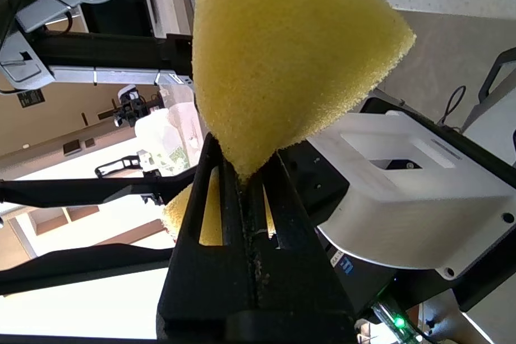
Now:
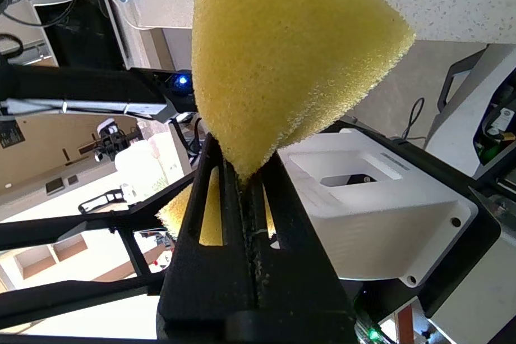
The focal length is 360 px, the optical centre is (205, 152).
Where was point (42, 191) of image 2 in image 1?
[60, 151]
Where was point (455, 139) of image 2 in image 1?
[493, 132]
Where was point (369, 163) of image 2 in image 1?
[418, 148]
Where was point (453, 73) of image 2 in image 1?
[501, 62]
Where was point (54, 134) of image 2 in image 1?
[73, 96]
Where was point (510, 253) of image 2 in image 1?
out of view
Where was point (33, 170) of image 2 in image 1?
[51, 132]
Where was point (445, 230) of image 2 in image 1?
[495, 225]
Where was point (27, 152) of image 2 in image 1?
[46, 113]
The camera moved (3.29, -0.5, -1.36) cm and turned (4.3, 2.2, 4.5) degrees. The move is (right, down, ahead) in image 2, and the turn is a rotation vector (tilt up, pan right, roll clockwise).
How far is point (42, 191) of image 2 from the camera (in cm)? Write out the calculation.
Match in image 1: (60, 151)
Lens distortion: small
Without the rotation = (60, 151) rotated by (-4.3, -2.2, -4.5) degrees = (45, 190)
Shift in x = 45 − 42 = 3 px, too small to triangulate
Estimated depth ≈ 401.7 cm
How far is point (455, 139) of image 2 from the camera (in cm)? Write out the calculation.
Match in image 1: (493, 132)
Lens distortion: too large to triangulate
Estimated depth ≈ 104.6 cm
